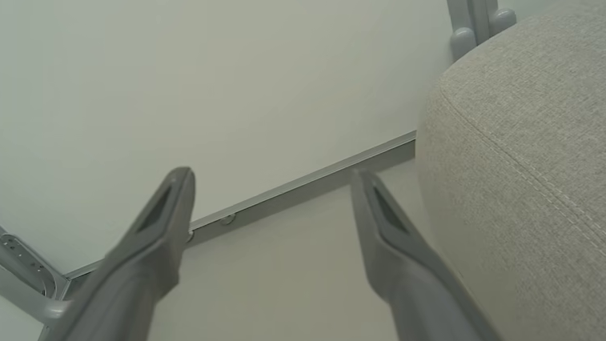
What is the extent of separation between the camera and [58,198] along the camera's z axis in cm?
73.9

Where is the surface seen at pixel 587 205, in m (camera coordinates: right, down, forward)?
(0.169, 0.021, 0.252)

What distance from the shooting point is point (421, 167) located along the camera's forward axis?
1.505 ft

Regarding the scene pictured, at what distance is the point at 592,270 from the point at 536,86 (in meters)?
0.148

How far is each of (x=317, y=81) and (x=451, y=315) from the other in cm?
63.6

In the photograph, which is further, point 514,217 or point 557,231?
point 514,217

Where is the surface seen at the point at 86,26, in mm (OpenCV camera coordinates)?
(-336, -224, 565)

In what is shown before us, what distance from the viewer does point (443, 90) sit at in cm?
40.8

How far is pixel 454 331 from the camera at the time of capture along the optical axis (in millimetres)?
70

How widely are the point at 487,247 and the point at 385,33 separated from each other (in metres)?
0.425

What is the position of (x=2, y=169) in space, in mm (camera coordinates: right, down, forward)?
(-570, 0, 684)

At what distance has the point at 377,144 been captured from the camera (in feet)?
2.549

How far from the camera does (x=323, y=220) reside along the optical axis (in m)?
0.798

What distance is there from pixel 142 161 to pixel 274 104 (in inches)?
10.83

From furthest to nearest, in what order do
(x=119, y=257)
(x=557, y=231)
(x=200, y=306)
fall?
(x=200, y=306) > (x=557, y=231) > (x=119, y=257)

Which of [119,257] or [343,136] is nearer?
[119,257]

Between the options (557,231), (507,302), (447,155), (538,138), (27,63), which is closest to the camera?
(557,231)

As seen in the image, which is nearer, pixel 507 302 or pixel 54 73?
pixel 507 302

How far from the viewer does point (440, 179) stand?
399mm

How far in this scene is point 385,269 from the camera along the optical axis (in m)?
0.089

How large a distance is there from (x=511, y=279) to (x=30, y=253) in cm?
89.7

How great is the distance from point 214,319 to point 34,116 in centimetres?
48.6

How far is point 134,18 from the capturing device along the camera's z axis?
573 millimetres
